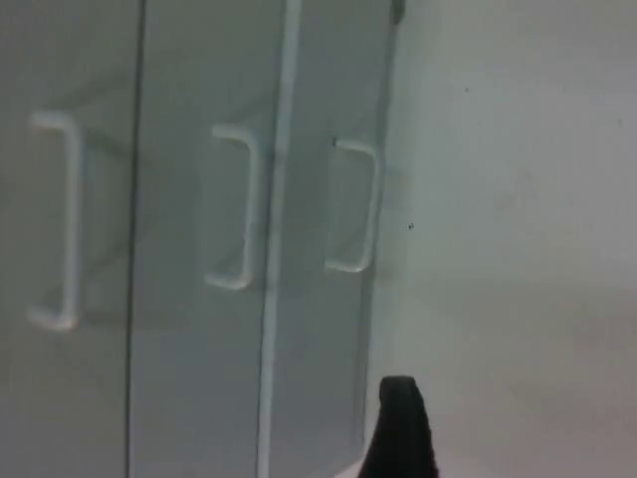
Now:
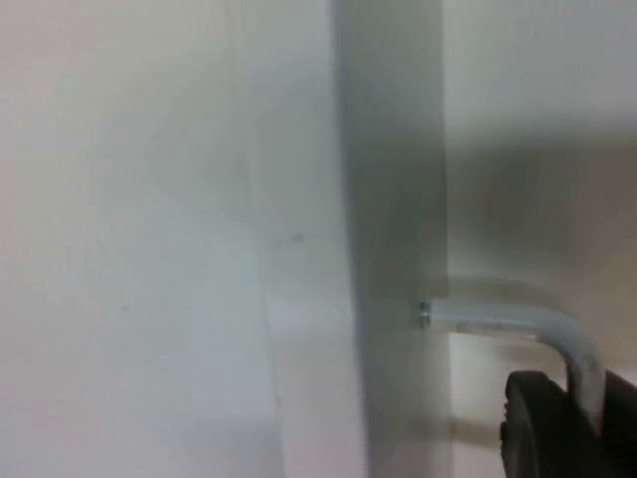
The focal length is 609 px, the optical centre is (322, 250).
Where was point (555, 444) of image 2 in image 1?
on the gripper
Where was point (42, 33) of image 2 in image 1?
[500, 17]
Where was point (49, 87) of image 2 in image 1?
[493, 47]
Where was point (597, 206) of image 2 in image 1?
out of view
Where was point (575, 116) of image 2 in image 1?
out of view
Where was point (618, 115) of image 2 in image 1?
out of view
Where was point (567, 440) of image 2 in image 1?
on the gripper
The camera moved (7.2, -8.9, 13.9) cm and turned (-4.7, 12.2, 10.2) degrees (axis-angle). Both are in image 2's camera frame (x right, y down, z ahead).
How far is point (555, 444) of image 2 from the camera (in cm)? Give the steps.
In image 1: it moves with the camera, so can't triangulate
Depth by eye ≈ 9.0 cm
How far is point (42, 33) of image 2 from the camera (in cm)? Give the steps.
In image 1: (500, 17)
Lens distortion: small
Without the rotation = (500, 17) rotated by (4.7, -12.2, -10.2) degrees = (322, -51)
Shift in x = 322 − 42 = 280 px
Pixels from centre = 322 − 322 = 0 px
Depth = (focal length × move right − pixels from centre × move ahead) ÷ shift = (609 × 7.2 − 0 × 13.9) ÷ 280 = (4384.8 − 0) ÷ 280 = 4384.8 ÷ 280 = 15.7 cm
